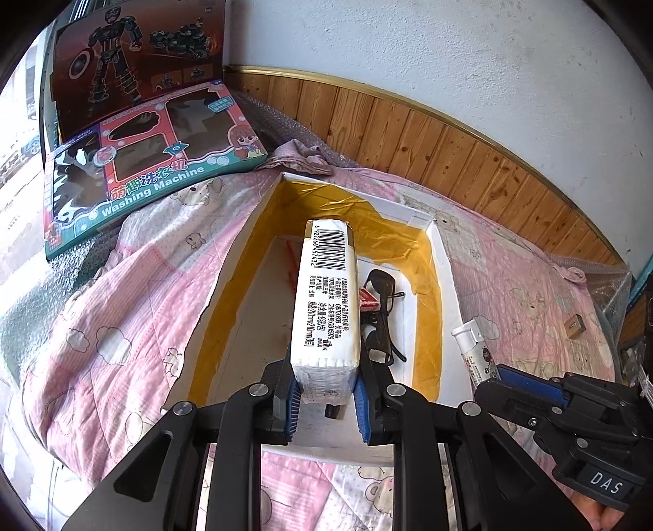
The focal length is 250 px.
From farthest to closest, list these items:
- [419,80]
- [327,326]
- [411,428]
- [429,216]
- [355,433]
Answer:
[419,80], [429,216], [355,433], [327,326], [411,428]

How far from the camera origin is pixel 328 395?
0.314 ft

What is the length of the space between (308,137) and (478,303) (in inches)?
21.98

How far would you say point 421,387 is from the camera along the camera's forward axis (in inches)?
9.80

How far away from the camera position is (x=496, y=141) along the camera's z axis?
46.7 cm

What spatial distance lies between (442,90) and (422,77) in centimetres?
5.6

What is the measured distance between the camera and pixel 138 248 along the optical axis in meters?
0.317

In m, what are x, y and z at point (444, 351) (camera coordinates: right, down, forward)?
(0.119, 0.075, 0.225)

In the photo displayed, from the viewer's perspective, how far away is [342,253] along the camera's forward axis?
0.107 metres

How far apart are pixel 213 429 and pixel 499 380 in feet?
0.446

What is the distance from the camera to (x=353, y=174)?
2.013 ft

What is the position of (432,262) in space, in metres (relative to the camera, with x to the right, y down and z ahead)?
(0.138, -0.019, 0.309)

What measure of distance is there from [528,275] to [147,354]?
0.830m

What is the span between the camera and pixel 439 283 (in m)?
0.276

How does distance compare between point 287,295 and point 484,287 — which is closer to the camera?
point 287,295

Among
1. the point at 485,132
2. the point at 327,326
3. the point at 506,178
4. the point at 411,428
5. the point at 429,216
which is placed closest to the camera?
the point at 411,428

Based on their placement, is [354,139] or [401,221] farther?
[354,139]

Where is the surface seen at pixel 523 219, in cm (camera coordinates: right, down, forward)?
(60.3, -17.6, 57.9)

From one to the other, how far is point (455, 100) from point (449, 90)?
0.091ft

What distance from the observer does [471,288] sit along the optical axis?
43.4 centimetres

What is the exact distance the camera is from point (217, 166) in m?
0.401

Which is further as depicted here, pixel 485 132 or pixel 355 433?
pixel 485 132

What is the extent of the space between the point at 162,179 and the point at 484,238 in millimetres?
754
